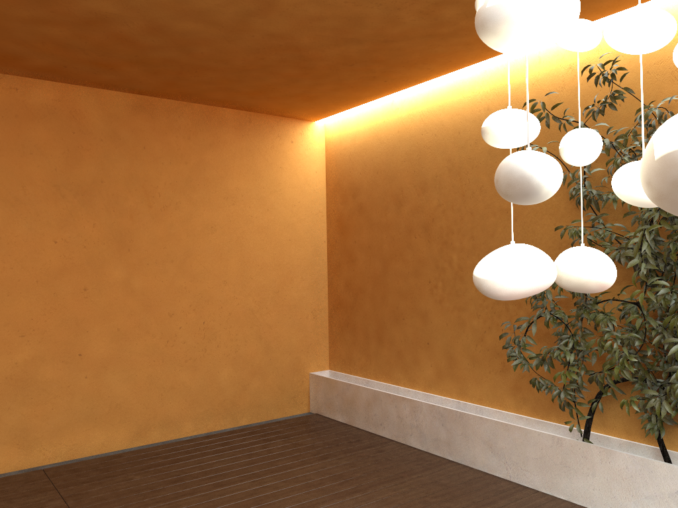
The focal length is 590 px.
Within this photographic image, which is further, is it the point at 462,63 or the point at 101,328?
the point at 101,328

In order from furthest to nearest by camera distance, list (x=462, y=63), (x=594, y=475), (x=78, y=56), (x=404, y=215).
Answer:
(x=404, y=215)
(x=462, y=63)
(x=78, y=56)
(x=594, y=475)

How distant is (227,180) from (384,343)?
2.12m

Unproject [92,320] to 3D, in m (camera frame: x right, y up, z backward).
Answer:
(-2.01, -0.54, -4.77)

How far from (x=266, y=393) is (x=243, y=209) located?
180 cm

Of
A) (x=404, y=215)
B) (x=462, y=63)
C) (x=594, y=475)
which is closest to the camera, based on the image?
(x=594, y=475)

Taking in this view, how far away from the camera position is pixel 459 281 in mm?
4709

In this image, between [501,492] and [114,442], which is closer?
[501,492]

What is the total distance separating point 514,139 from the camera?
2.76 ft

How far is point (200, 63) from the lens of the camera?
4.29 metres

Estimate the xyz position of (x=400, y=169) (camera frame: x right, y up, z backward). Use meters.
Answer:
(0.55, 0.76, -5.26)

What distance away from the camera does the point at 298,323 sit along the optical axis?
5952 millimetres

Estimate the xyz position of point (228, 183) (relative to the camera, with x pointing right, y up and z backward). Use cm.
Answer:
(-104, 66, -552)

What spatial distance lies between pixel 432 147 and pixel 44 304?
336 centimetres

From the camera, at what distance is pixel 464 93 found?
4.65 m

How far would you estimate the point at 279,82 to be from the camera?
15.6 ft

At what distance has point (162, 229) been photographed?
5.14m

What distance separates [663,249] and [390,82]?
2.55 meters

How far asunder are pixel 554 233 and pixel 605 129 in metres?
0.74

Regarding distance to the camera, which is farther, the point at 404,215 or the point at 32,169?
the point at 404,215

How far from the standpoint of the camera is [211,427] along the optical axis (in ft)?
17.6

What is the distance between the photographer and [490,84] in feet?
14.6

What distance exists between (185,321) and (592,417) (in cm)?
337
